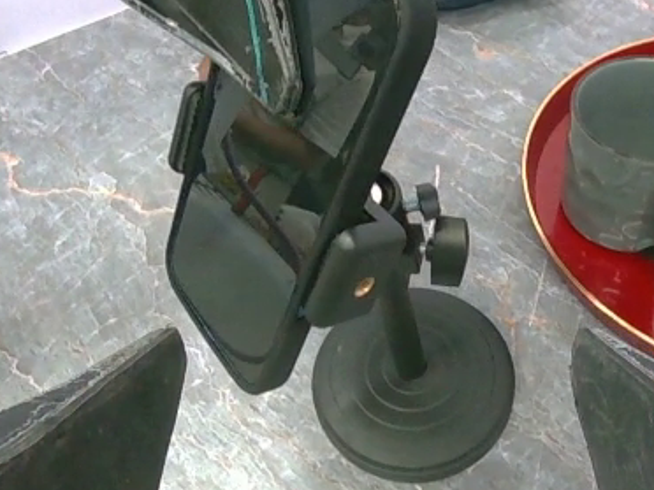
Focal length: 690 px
Query: how far is point 21,136 from point 44,322 in real life
[inches] Number only.
Result: 7.7
Query: Between point 145,227 and point 414,115, what's the distance, in inches? Number only.
Result: 8.5
Query: What depth does the camera see point 58,259 at, in inches? Number only.
Result: 19.2
Query: How far does the camera sit from point 44,322, in inches? Number only.
Result: 17.9
Query: If I drew a straight line from point 62,21 to point 58,259, how long would it be, in inches? Number only.
Result: 14.0
Query: the depth at point 414,115, in inches? Number only.
Result: 20.7
Query: Give the depth of point 21,136 relative to the camera. [inches] Number only.
Result: 22.7
Query: In terms of depth, which comes first from the camera: point 62,21 or point 145,227?
Result: point 145,227
